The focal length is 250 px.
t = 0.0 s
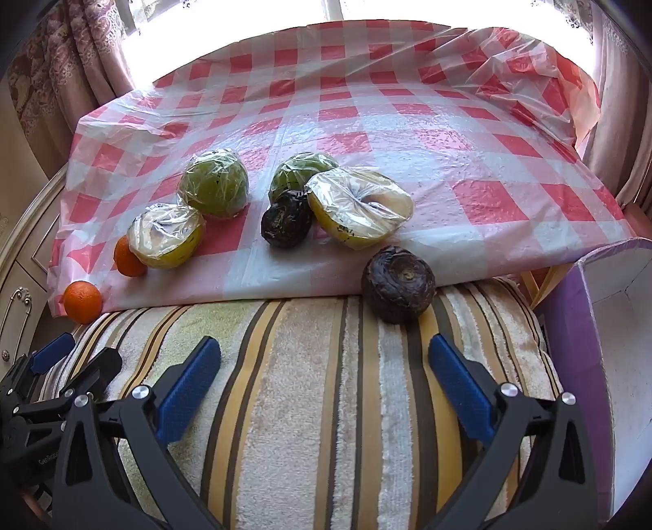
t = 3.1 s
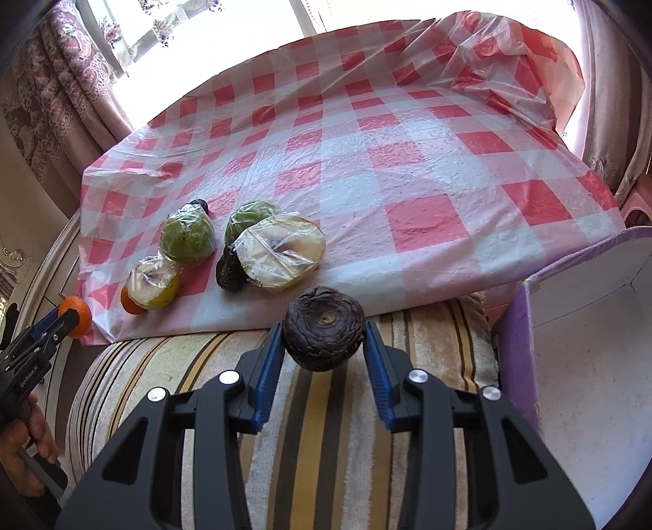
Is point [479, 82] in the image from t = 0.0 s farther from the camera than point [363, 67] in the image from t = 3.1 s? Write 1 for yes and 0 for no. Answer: 0
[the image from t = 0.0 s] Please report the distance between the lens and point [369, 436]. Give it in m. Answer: 0.074 meters.
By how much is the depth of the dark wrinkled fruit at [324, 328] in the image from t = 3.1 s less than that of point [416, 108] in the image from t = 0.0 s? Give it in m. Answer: 0.187 meters.
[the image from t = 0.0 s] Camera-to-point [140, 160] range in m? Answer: 0.355 meters.
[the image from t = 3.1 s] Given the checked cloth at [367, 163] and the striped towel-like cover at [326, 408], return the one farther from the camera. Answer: The checked cloth.
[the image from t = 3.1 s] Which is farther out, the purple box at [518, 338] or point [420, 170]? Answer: Point [420, 170].
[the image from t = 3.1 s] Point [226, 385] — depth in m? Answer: 0.072 meters.
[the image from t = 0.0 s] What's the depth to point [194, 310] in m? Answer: 0.141 meters.
